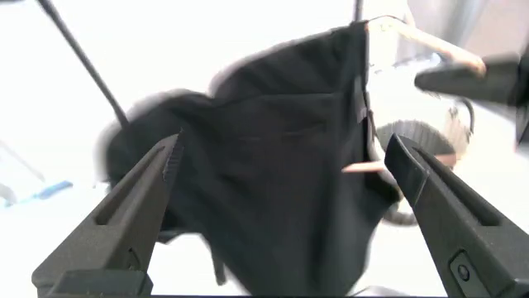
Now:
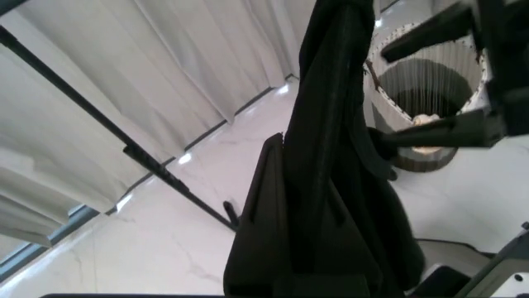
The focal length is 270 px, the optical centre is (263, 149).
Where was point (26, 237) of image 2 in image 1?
out of view
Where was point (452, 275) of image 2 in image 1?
out of view
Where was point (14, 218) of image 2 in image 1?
out of view
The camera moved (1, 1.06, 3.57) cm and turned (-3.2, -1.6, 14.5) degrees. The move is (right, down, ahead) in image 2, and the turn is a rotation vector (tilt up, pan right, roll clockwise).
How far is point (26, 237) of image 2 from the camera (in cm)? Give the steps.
Match in image 1: out of view, so can't triangulate
Estimated depth ~ 148.7 cm
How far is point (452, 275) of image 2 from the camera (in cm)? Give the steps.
Match in image 1: out of view, so can't triangulate
Estimated depth ~ 70.5 cm
